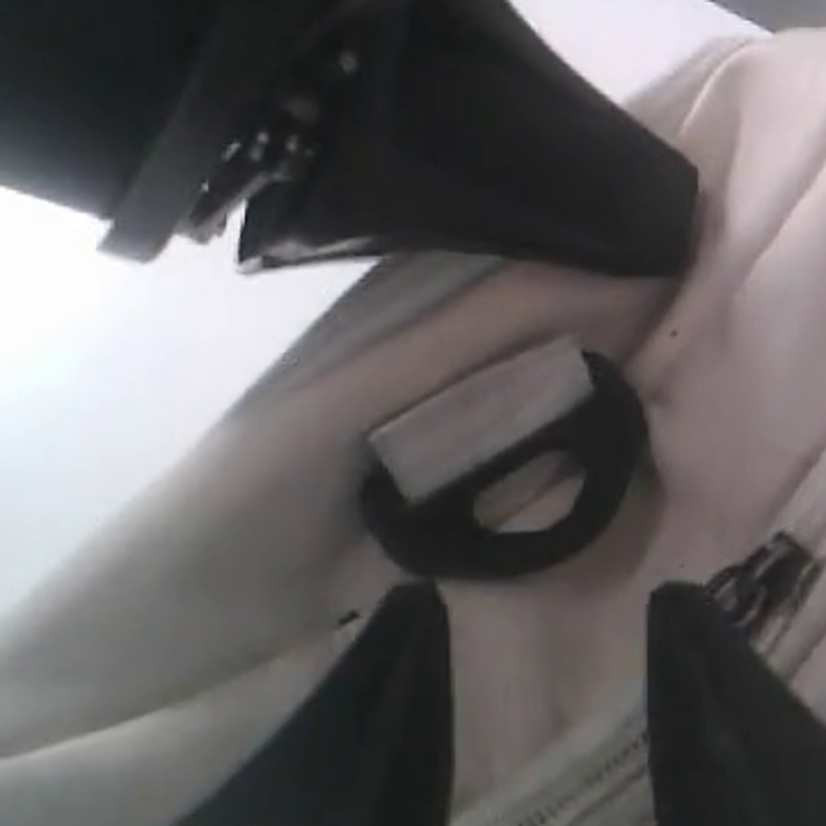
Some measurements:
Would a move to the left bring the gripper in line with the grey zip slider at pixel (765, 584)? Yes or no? No
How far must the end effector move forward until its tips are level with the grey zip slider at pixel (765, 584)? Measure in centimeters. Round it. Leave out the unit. 4
